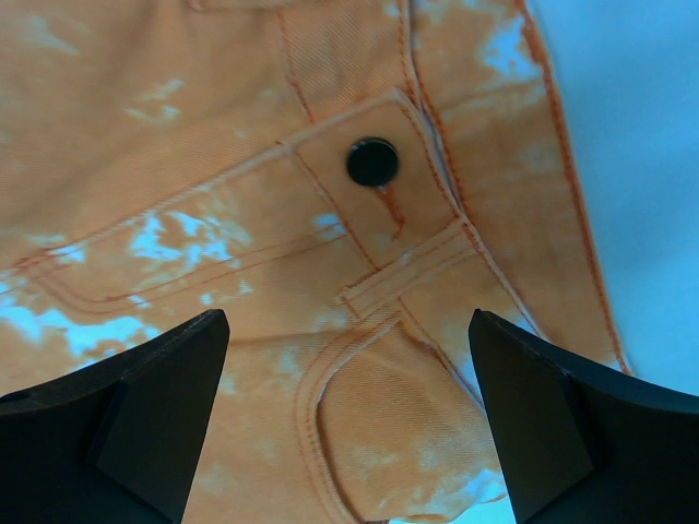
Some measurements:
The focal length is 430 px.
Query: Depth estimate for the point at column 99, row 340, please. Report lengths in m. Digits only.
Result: 0.207
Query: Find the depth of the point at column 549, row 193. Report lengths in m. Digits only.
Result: 0.149
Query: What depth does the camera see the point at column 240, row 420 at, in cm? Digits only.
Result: 21.1
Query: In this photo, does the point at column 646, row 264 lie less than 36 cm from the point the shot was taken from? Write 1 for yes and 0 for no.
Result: 1
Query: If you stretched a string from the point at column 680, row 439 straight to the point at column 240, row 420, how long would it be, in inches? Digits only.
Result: 7.6
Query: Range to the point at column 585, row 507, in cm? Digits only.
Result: 7.5
